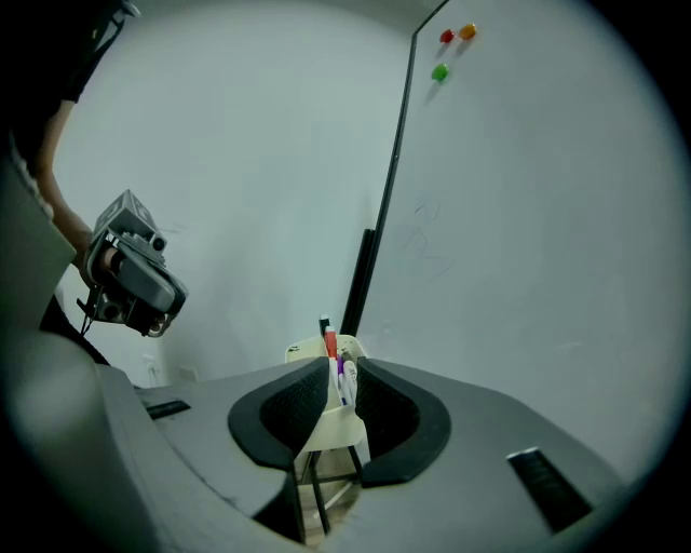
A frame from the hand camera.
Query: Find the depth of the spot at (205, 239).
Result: 47.4 cm
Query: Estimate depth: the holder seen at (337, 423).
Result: 12.7 cm
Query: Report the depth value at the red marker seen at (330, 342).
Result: 20.8 cm
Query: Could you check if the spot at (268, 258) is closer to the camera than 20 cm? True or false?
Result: false
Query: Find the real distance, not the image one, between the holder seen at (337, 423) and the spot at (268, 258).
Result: 55.4 cm
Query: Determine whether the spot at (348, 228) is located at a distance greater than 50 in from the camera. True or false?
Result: false
